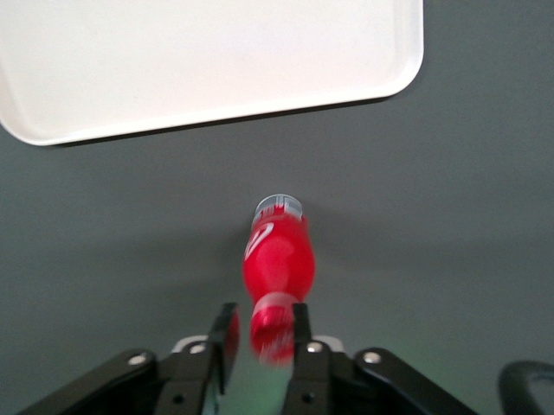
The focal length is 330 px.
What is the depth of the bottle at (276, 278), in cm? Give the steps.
Real size ≈ 4.5 cm
Edges: (243, 272), (311, 286)
Size in the image = √((311 − 243)² + (286 − 272)²) = 69 px
Distance from the camera = focal length × real size / size in the image = 330 × 4.5 / 69 = 21.5 cm
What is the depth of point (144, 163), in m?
0.320
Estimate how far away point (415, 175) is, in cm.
32.7
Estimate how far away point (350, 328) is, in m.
0.381
